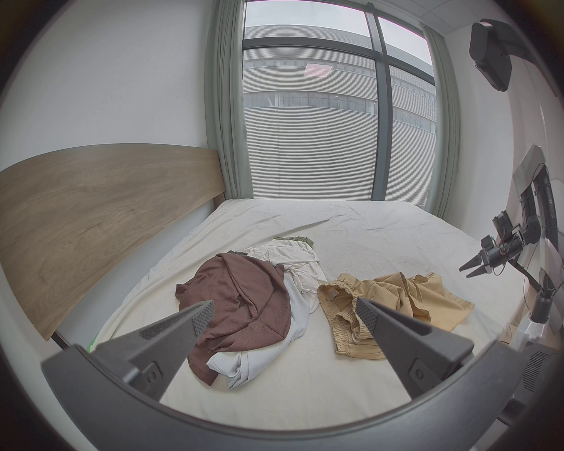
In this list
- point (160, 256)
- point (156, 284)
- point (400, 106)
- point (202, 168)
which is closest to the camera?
point (156, 284)

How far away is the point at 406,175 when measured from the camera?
1.357 m

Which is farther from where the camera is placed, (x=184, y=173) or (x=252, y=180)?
(x=252, y=180)

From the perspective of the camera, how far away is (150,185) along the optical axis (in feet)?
1.676

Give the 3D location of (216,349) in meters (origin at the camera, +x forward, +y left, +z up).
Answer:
(0.230, 0.127, -0.241)

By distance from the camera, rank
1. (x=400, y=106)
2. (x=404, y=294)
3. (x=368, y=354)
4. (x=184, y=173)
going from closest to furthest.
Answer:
(x=368, y=354) → (x=404, y=294) → (x=184, y=173) → (x=400, y=106)

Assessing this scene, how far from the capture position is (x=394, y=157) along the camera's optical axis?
1.298m

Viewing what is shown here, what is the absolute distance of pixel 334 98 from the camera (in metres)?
1.175

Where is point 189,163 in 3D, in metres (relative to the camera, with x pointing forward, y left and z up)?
(0.811, 0.572, 0.380)

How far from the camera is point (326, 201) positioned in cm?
134.4

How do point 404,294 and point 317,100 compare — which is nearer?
point 404,294

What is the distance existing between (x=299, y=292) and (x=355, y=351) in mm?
208

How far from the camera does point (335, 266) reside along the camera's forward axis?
523 mm

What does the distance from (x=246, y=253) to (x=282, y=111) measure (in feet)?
4.493

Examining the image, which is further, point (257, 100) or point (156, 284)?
point (257, 100)

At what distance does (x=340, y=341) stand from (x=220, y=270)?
0.374 m

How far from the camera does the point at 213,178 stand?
3.767 ft

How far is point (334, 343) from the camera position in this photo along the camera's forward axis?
275mm

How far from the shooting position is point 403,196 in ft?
4.762

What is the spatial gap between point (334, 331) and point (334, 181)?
1451 millimetres

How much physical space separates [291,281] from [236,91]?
4.743 feet

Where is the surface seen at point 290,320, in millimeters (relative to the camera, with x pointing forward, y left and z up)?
(312, -19, -216)

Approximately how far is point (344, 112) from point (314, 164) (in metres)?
0.626
